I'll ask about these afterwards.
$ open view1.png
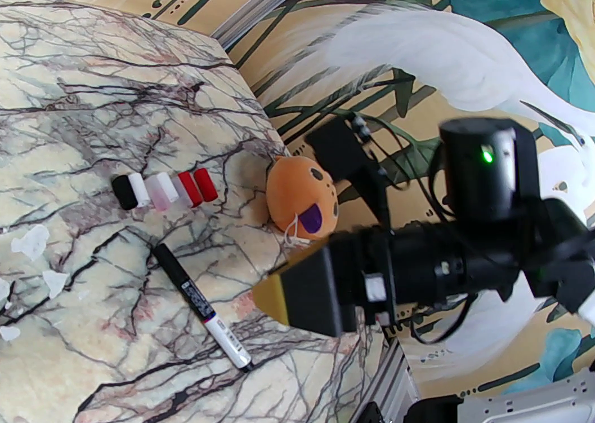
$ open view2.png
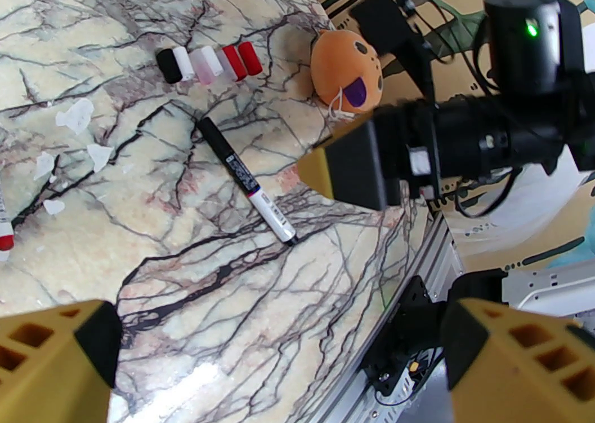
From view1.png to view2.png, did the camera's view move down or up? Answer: down
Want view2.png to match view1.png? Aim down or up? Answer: up
